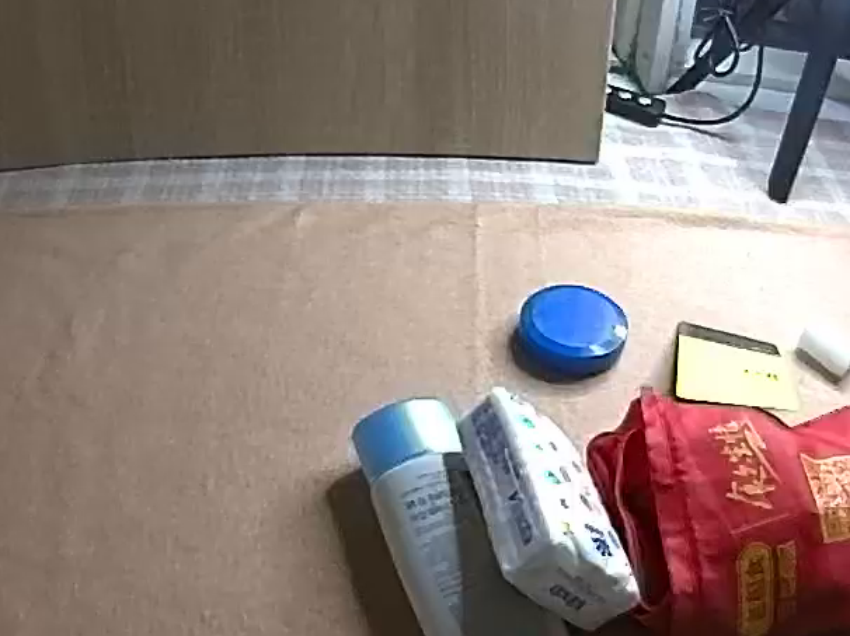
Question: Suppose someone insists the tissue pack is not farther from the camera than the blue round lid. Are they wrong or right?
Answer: right

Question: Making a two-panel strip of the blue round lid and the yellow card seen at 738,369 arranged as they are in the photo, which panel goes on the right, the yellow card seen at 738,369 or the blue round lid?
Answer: the yellow card

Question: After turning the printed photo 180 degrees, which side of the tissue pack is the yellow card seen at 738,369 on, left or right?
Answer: left

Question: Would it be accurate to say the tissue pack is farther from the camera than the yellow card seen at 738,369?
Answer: no

